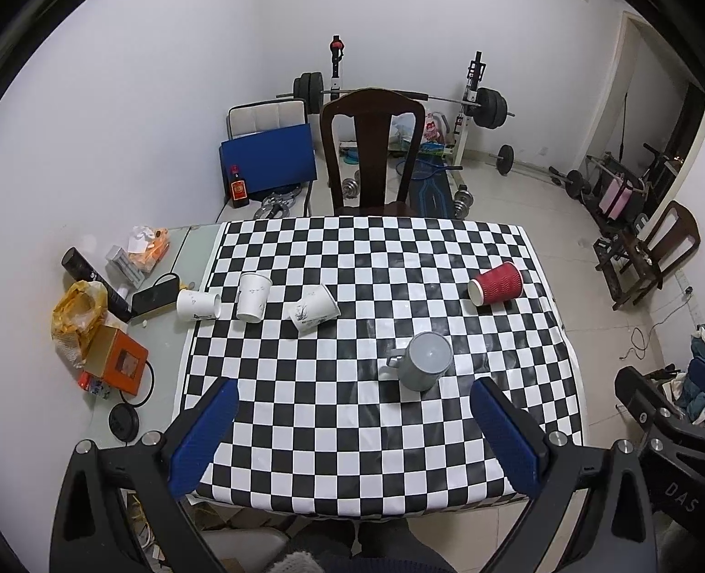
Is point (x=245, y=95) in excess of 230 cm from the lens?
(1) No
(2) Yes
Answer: (1)
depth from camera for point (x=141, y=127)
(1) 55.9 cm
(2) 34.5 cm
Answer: (1)
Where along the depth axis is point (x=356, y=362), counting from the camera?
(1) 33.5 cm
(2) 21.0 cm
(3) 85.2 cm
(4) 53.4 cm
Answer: (4)
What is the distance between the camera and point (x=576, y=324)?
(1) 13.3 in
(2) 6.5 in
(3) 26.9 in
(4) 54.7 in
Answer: (4)
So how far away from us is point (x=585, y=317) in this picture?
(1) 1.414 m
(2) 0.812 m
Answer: (1)
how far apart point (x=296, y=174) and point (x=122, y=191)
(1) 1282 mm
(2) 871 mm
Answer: (2)
